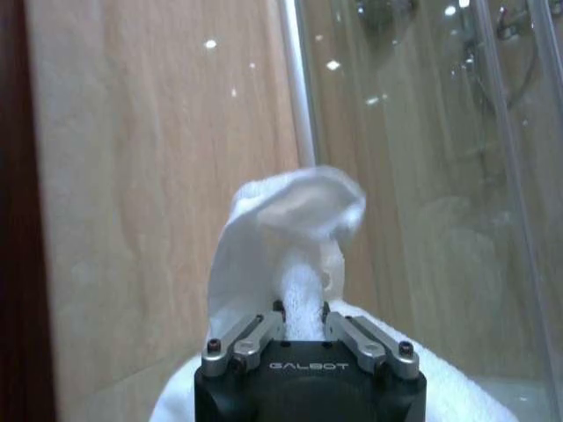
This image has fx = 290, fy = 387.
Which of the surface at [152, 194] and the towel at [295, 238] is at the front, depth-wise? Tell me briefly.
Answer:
Pretty sure it's the towel at [295, 238].
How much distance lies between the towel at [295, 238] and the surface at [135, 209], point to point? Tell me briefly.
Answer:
They're about 10.4 in apart.
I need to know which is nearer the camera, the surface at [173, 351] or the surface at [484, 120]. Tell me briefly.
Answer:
It's the surface at [173, 351].
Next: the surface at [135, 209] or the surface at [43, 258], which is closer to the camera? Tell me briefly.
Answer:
Looks like the surface at [43, 258].
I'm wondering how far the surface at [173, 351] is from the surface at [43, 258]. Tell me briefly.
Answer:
Looks like 6.7 in.
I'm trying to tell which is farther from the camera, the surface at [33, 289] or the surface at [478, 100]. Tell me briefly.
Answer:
The surface at [478, 100] is farther.
